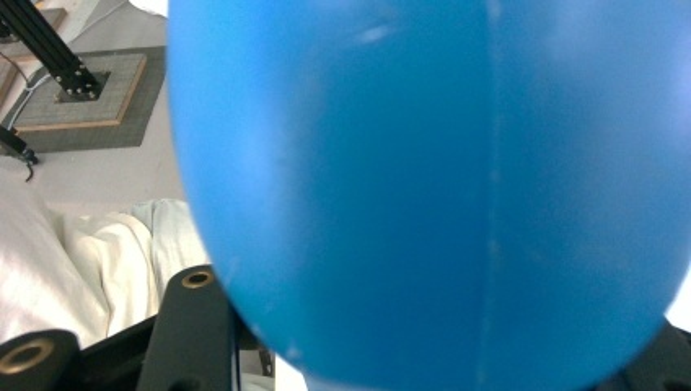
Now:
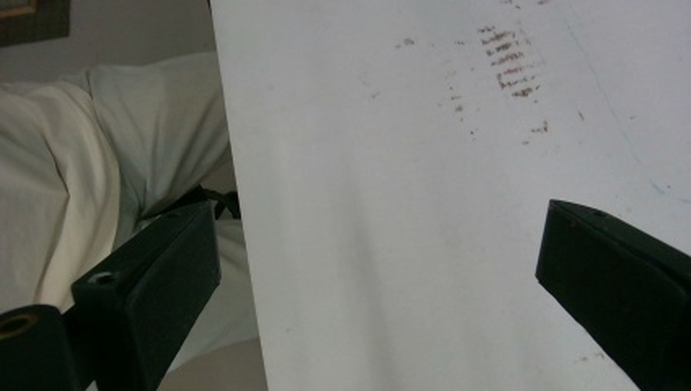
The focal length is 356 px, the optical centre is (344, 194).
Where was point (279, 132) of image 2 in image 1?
hidden
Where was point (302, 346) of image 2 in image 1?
out of view
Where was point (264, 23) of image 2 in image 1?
hidden
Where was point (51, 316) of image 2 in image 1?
on the gripper
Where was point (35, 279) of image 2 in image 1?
out of view
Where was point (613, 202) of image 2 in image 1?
out of view
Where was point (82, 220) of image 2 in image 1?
hidden
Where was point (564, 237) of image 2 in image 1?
on the gripper
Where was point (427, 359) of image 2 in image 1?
out of view
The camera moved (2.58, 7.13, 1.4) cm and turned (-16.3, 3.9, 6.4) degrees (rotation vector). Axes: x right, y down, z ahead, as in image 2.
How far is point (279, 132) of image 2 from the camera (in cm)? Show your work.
In image 1: hidden, so can't triangulate
Depth ≈ 28.6 cm
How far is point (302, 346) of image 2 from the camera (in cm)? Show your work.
In image 1: out of view, so can't triangulate
Depth ≈ 24.0 cm
